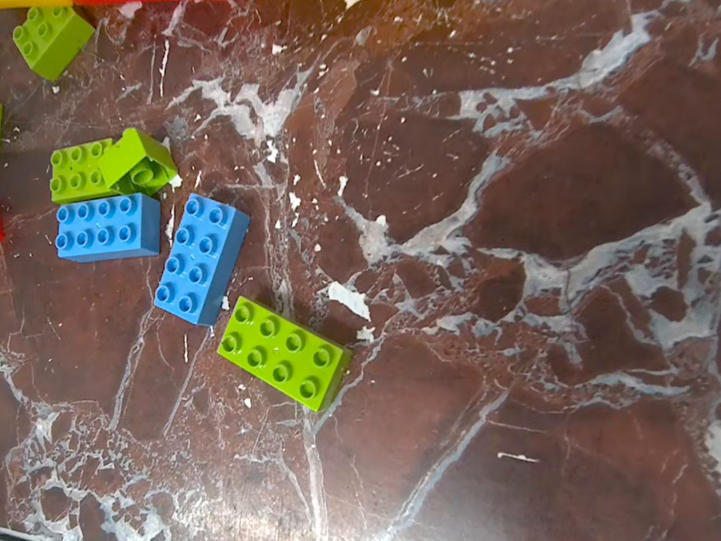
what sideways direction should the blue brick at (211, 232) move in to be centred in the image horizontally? right
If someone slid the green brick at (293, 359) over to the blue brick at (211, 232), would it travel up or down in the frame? up
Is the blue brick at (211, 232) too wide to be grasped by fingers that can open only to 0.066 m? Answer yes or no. no
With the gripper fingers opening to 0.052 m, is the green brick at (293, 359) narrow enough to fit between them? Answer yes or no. yes
